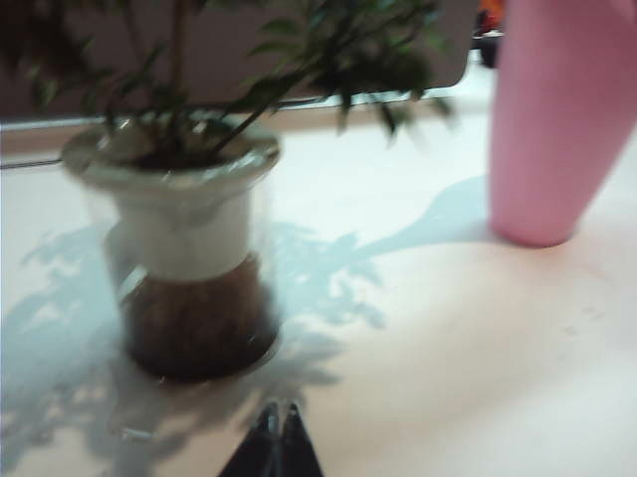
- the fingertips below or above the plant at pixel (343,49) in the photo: Below
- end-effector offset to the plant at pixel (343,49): Right 2cm; up 6cm; forward 16cm
